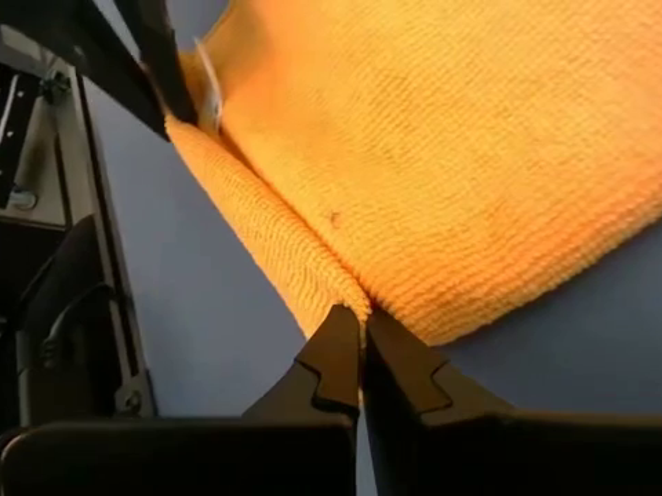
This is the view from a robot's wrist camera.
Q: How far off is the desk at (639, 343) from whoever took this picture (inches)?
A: ~3.7 inches
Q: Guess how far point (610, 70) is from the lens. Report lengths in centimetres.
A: ~9.8 centimetres
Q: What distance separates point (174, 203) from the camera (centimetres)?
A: ~18.5 centimetres
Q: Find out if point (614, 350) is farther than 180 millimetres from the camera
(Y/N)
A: N
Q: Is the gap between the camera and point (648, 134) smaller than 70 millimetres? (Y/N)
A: N
